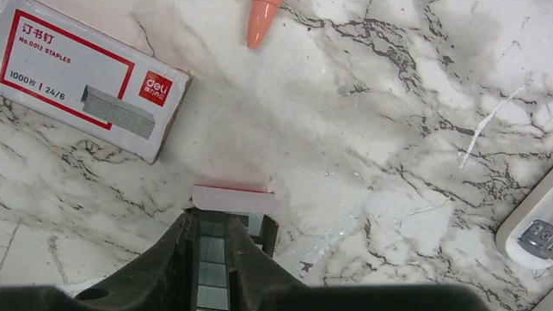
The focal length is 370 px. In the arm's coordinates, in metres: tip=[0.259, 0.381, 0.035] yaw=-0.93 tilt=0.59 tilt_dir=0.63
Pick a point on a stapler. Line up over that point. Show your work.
Stapler: at (551, 218)
Going straight down, the gripper lands at: (211, 213)
Error right in the image: about 0.146 m
Error up in the image: about -0.004 m
Image right, in the arm's axes = (cos(yaw), sin(yaw)) = (cos(-0.93), sin(-0.93)) = (0.598, -0.802)
Image up, in the arm's axes = (-sin(yaw), cos(yaw)) = (0.802, 0.598)
Move = error right * image right + error up * image up = 0.146 * (0.598, -0.802) + (-0.004) * (0.802, 0.598) = (0.084, -0.119) m
Goal = tip + move = (0.259, 0.381) + (0.084, -0.119) = (0.343, 0.262) m
Distance to move = sqrt(0.084^2 + (-0.119)^2) = 0.146 m
Lined up before moving (within 0.02 m)? 0.146 >= 0.02, so no
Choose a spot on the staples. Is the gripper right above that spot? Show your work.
Staples: at (211, 279)
Going straight down, the gripper lands at: (211, 213)
Error right in the image: about -0.001 m
Error up in the image: about -0.028 m
Image right, in the arm's axes = (cos(yaw), sin(yaw)) = (cos(-0.93), sin(-0.93)) = (0.598, -0.802)
Image up, in the arm's axes = (-sin(yaw), cos(yaw)) = (0.802, 0.598)
Move = error right * image right + error up * image up = -0.001 * (0.598, -0.802) + (-0.028) * (0.802, 0.598) = (-0.023, -0.016) m
Goal = tip + move = (0.259, 0.381) + (-0.023, -0.016) = (0.236, 0.365) m
Distance to move = sqrt((-0.023)^2 + (-0.016)^2) = 0.028 m
Lined up (within 0.02 m)? 0.028 >= 0.02, so no
